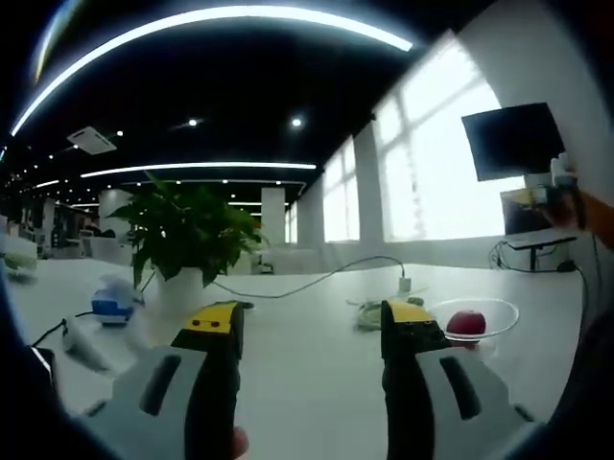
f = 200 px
camera to point (273,155) distance pls
Reply in plain English.
In this image, the depth of point (273,155) is roughly 413.7 centimetres.
camera to the potted plant at (187,235) distance pls
Reply in plain English.
In this image, the depth of the potted plant at (187,235) is roughly 32.8 centimetres.
camera to the white plug at (408,285) distance pls
Reply in plain English.
In this image, the depth of the white plug at (408,285) is roughly 61.0 centimetres.
